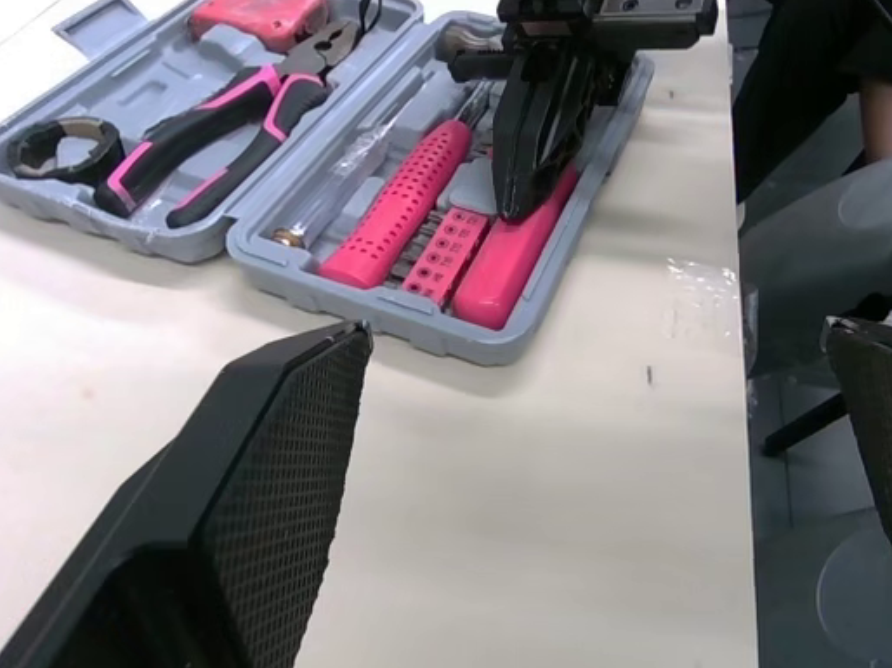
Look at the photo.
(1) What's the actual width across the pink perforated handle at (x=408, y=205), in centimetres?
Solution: Roughly 2 cm
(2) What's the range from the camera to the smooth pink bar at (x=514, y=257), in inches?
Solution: Roughly 10 in
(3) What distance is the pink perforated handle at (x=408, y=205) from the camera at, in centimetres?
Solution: Roughly 26 cm
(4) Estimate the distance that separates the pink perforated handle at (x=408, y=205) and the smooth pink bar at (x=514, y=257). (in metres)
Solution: Roughly 0.05 m
